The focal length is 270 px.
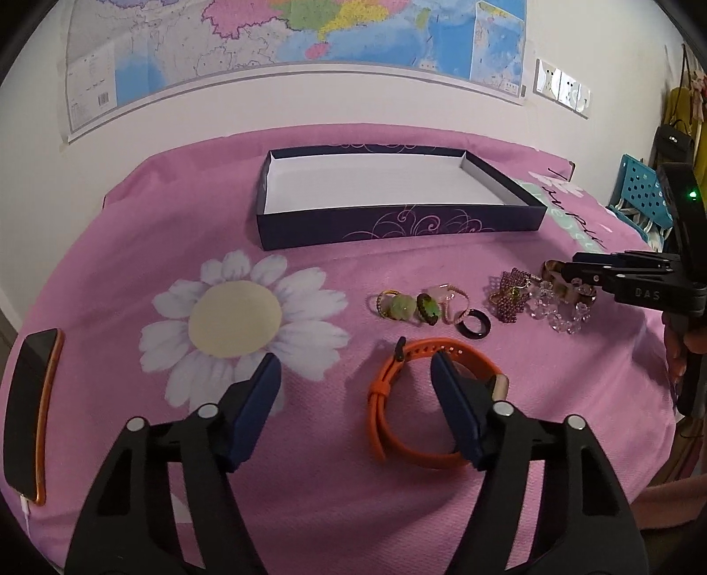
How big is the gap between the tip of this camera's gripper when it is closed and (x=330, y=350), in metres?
0.019

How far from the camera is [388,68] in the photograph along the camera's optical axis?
0.341 m

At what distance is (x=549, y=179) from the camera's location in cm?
43.5

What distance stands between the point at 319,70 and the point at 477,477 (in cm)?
49.8

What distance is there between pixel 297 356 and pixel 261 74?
41.8cm

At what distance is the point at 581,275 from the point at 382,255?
0.175m

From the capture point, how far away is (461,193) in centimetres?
30.7

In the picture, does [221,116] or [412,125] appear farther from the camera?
[412,125]

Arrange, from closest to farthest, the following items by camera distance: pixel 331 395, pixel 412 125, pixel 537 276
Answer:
1. pixel 331 395
2. pixel 537 276
3. pixel 412 125

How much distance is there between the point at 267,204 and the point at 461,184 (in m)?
0.247

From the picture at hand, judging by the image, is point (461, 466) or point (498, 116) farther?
point (498, 116)

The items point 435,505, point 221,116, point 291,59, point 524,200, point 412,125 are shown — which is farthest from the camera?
point 412,125

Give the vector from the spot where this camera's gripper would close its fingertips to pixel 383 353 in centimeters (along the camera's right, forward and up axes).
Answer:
(1.6, 1.4, -0.2)

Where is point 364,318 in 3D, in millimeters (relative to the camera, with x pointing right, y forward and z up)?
(5, 163, -19)

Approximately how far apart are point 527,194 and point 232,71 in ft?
1.498

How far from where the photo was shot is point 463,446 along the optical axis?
2.73 inches

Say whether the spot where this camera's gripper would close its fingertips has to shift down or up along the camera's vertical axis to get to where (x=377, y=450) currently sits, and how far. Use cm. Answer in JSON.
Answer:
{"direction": "down", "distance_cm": 3.5}

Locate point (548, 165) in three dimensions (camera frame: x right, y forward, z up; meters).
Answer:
(0.467, 0.489, 0.290)

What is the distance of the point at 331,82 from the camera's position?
1.135 ft

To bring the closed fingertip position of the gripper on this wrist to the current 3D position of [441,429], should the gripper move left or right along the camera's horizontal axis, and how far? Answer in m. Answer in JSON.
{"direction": "right", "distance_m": 0.041}

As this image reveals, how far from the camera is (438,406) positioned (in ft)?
0.398

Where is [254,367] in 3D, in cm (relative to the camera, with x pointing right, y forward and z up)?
(-5.3, 13.3, -4.3)

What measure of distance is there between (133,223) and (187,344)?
0.230 m

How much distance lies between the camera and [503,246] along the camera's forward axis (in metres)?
0.229

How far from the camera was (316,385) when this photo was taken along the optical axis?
12.9 centimetres

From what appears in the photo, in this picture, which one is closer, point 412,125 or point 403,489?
point 403,489

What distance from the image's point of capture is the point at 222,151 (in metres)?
0.358
